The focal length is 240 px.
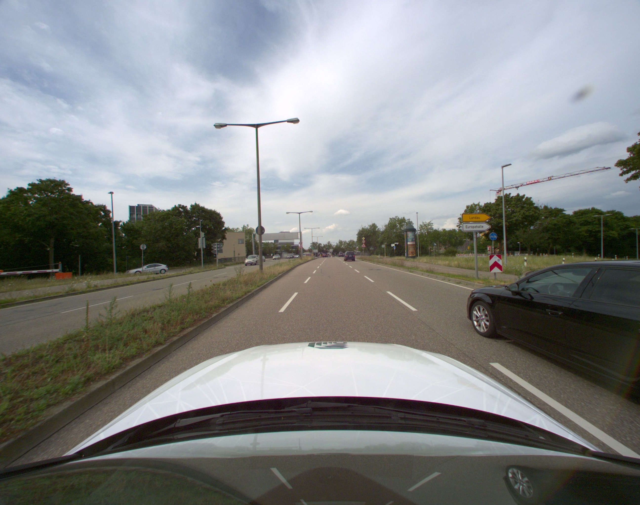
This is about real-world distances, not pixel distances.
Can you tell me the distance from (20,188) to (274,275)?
3317cm

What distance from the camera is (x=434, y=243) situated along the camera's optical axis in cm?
5517

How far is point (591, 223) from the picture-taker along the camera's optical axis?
72.0m

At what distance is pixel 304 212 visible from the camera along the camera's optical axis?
50.3m

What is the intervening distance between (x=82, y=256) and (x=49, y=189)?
12.3m

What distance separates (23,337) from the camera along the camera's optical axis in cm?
503

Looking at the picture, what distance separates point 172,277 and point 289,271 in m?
10.3

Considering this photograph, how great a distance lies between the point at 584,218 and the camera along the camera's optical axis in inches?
2845

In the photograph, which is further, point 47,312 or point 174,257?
point 174,257

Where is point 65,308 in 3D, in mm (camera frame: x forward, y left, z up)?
(8547, 9262, -2008)

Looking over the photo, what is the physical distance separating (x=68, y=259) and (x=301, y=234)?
40.6 metres

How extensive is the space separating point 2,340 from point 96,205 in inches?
2085

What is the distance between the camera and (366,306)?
22.0 ft

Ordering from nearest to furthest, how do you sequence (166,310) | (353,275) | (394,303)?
(166,310) < (394,303) < (353,275)

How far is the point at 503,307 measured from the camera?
3788 mm

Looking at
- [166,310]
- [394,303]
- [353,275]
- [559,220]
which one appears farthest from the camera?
[559,220]

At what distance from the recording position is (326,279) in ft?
45.0

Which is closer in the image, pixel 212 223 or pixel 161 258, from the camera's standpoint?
pixel 161 258

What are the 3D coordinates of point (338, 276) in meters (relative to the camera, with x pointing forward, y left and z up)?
(15.41, -0.93, -1.59)

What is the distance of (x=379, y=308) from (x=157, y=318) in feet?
17.2

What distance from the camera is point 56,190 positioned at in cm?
2746

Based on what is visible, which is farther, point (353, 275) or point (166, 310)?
point (353, 275)

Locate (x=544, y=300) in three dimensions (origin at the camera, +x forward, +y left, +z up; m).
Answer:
(3.02, -2.78, -0.62)
